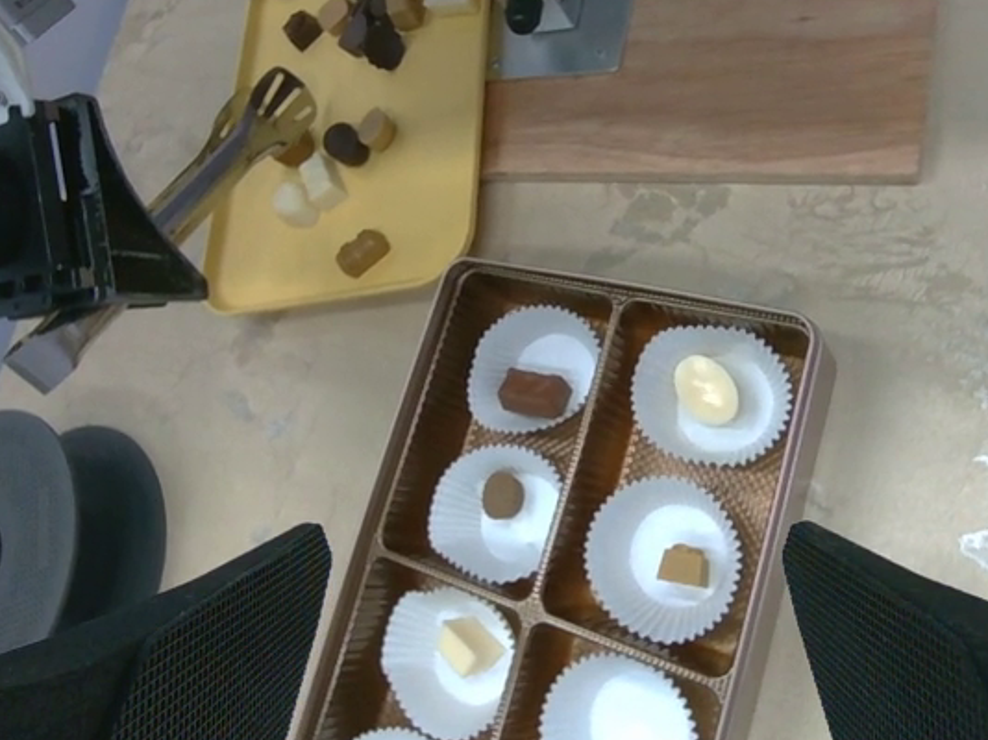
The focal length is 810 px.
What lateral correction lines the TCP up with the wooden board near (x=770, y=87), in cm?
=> 11.5 to the right
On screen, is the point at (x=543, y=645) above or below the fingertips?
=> Below.
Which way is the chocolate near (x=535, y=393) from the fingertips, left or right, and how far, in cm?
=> 1.3 to the left
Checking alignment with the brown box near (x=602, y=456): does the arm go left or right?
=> right
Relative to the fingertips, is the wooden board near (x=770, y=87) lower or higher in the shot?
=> Higher.
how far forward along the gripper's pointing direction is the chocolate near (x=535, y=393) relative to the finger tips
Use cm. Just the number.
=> 21.5
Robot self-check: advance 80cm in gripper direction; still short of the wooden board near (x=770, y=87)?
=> No.
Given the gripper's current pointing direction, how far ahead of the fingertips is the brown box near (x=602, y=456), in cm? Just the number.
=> 17.1
